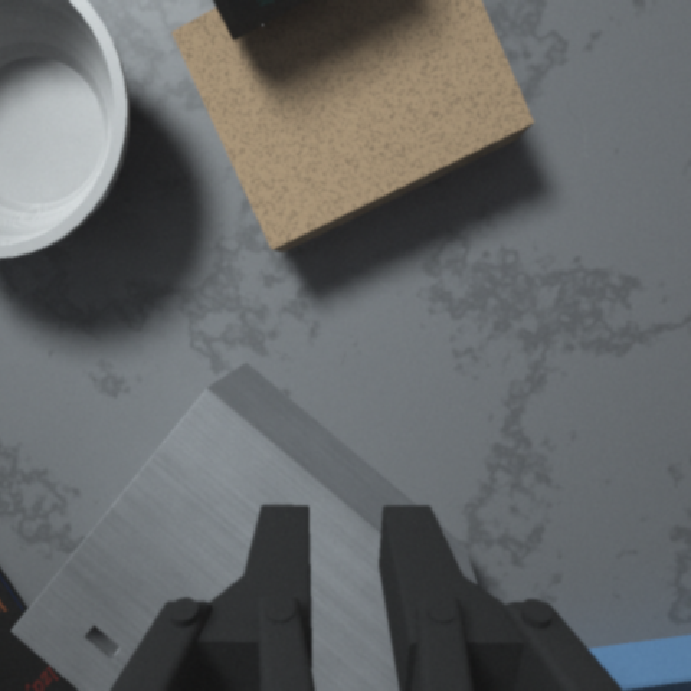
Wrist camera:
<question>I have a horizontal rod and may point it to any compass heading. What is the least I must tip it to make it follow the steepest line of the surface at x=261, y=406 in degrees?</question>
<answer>90</answer>
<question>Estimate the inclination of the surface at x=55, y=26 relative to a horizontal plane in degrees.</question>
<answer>55</answer>
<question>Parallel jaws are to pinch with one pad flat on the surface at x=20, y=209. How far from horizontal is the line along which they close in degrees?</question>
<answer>42</answer>
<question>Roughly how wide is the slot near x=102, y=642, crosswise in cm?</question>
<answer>0.6</answer>
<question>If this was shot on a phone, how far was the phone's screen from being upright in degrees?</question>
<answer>83</answer>
